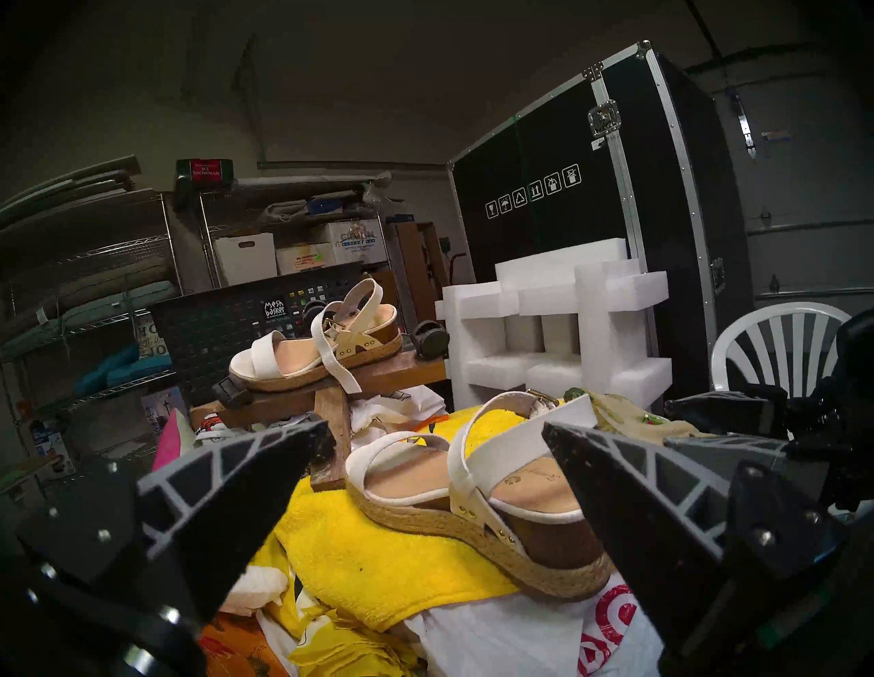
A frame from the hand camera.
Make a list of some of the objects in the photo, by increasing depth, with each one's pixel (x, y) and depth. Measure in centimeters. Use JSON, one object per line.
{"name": "white plastic bag", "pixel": [604, 634], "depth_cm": 15.5}
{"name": "white wedge sandal", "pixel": [509, 500], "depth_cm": 17.7}
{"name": "yellow towel", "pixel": [381, 577], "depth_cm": 21.0}
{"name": "white plastic bag", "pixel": [259, 586], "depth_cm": 24.5}
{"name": "white wedge sandal", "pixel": [358, 330], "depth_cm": 42.6}
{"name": "brown wooden board", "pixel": [331, 404], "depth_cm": 42.6}
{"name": "white plastic bag", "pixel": [418, 403], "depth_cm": 56.6}
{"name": "white plastic chair", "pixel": [726, 347], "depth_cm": 83.2}
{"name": "blue cushion", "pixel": [143, 367], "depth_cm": 156.5}
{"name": "white cardboard box", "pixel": [242, 259], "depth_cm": 186.5}
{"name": "white cardboard box", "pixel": [297, 258], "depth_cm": 216.1}
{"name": "white cardboard box", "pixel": [362, 241], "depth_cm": 237.9}
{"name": "brown wooden board", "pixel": [422, 293], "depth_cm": 312.6}
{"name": "brown wooden board", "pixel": [435, 255], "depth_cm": 327.1}

